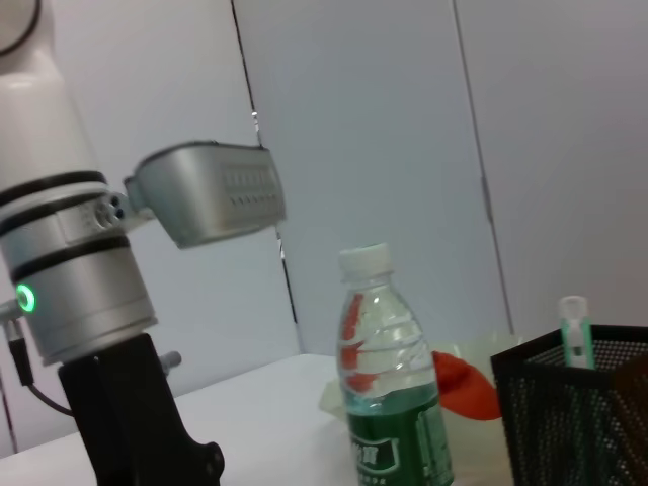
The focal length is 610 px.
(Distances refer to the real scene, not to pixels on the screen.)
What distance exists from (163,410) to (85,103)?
23.30 inches

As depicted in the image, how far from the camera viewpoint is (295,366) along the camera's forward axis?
2.864 feet

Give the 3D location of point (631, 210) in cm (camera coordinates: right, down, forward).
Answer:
(24.9, -2.8, 51.4)

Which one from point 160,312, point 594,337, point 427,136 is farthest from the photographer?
point 160,312

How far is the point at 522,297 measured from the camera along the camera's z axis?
2.016ft

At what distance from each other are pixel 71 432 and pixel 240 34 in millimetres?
595

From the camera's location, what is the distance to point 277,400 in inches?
28.28

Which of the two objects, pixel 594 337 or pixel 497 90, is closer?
pixel 594 337

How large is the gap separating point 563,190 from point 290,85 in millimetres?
426

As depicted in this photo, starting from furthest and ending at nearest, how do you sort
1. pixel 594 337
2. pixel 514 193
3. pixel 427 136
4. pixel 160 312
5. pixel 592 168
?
pixel 160 312 → pixel 427 136 → pixel 514 193 → pixel 592 168 → pixel 594 337

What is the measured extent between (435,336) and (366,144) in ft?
0.81

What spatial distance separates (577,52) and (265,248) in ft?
1.75

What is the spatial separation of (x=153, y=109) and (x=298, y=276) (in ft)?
1.03

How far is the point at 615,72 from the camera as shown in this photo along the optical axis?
19.77 inches

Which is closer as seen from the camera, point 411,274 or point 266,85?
point 411,274

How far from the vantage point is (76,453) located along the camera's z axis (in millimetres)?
668

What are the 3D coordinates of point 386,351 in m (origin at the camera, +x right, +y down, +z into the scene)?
(0.032, 0.062, 0.355)

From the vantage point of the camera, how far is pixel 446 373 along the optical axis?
49.1 centimetres

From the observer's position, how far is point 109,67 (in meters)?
0.82

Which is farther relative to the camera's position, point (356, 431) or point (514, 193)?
point (514, 193)

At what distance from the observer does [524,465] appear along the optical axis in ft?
1.06

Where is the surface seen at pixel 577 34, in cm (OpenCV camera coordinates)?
(20.7, -17.6, 52.0)

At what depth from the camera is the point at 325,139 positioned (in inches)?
31.73
